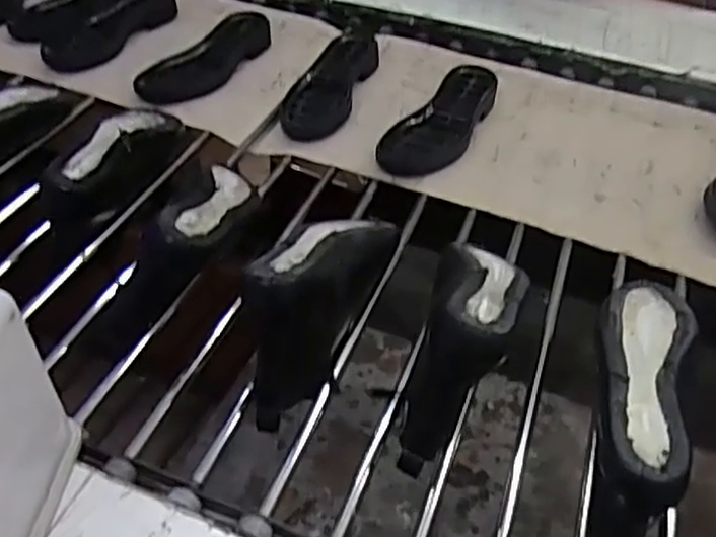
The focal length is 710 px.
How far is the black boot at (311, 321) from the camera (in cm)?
62.4
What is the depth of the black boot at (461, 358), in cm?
59.6
